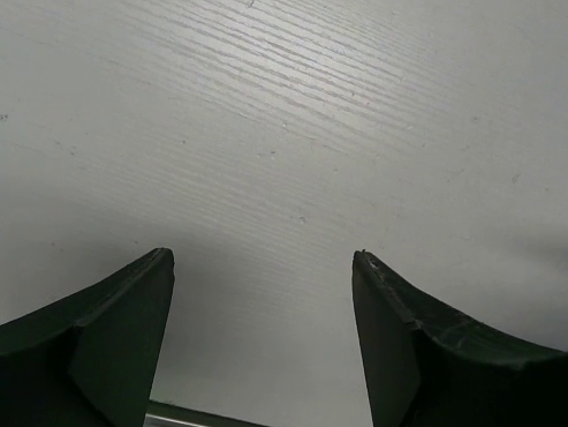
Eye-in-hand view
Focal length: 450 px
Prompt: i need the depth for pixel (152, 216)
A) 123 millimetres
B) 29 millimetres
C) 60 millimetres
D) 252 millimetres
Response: D)

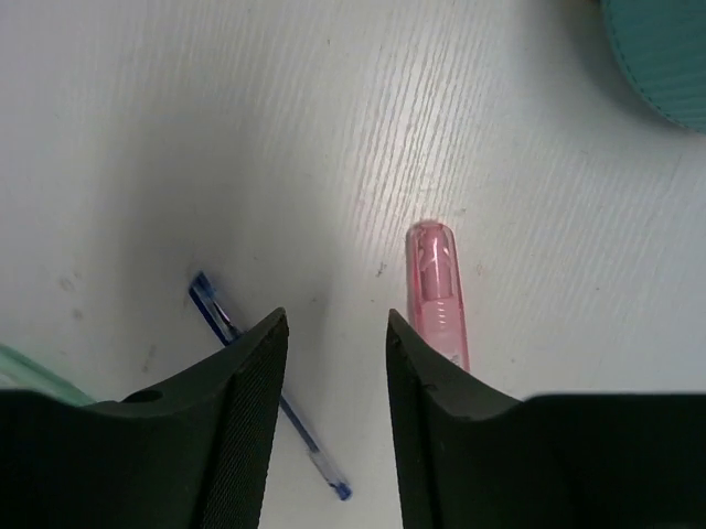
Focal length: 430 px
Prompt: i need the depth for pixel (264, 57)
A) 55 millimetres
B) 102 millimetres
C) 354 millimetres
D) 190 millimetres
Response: D)

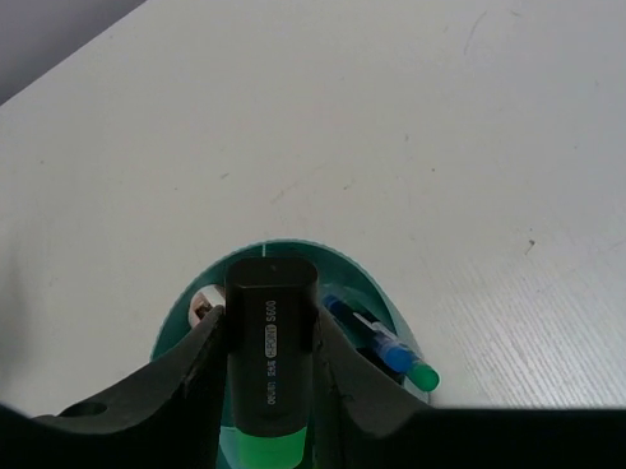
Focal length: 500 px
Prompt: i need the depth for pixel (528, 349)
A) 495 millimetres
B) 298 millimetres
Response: B)

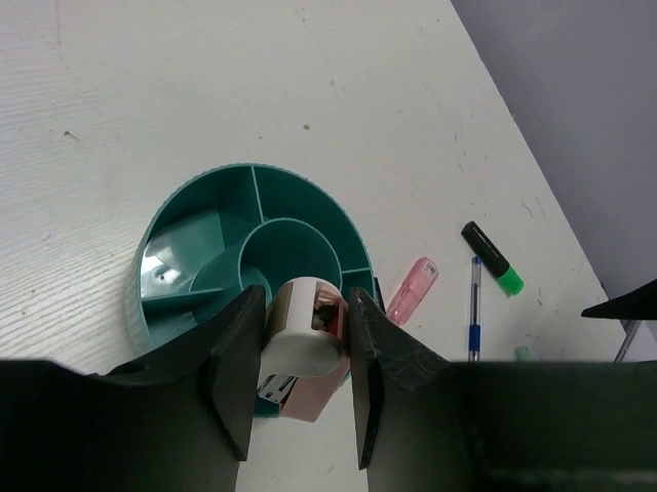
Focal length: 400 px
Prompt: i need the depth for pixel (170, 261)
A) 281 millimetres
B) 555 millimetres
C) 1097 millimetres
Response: A)

